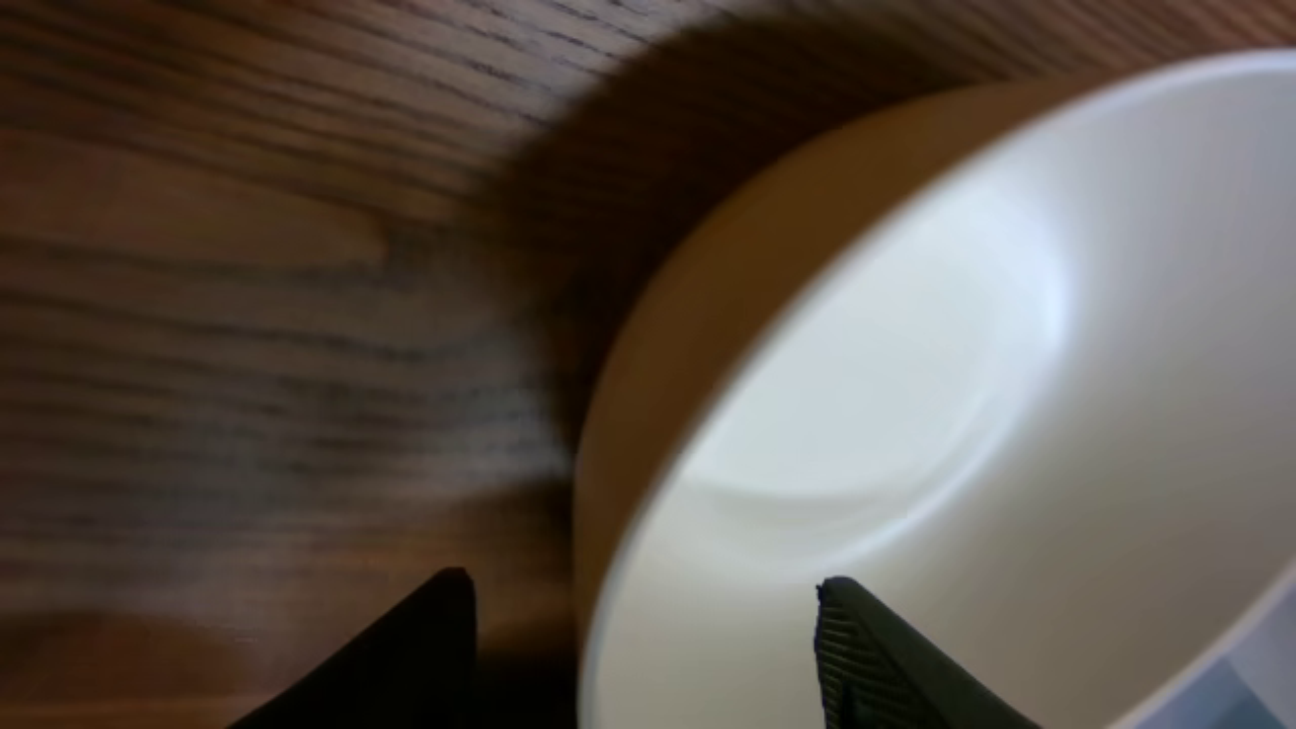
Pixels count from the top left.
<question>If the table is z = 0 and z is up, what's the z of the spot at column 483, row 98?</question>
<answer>0.0 cm</answer>
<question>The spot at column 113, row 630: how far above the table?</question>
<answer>0.0 cm</answer>
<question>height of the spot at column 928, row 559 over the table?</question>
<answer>1.6 cm</answer>
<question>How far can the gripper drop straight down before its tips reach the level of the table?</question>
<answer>6.3 cm</answer>
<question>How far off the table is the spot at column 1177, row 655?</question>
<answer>6.4 cm</answer>
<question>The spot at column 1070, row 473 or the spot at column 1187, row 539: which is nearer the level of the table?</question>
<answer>the spot at column 1070, row 473</answer>
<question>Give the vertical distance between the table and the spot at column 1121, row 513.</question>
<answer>3.7 cm</answer>
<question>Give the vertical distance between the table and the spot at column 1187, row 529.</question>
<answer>4.8 cm</answer>
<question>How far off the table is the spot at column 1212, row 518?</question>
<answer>5.0 cm</answer>
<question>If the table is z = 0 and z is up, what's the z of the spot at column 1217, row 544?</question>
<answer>5.4 cm</answer>
